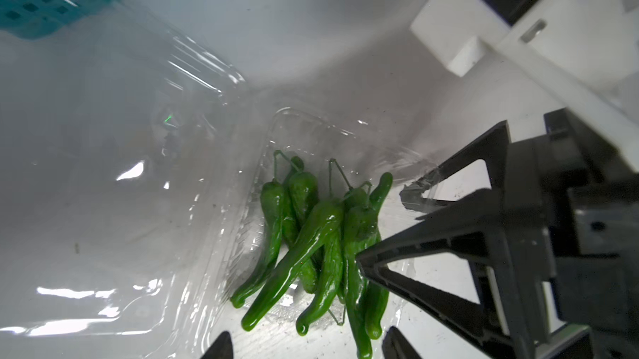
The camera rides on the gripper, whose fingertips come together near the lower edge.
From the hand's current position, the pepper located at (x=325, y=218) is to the right.
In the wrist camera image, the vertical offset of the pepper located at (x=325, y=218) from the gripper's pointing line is 9 mm up.
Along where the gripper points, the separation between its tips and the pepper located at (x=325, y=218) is 80 mm.
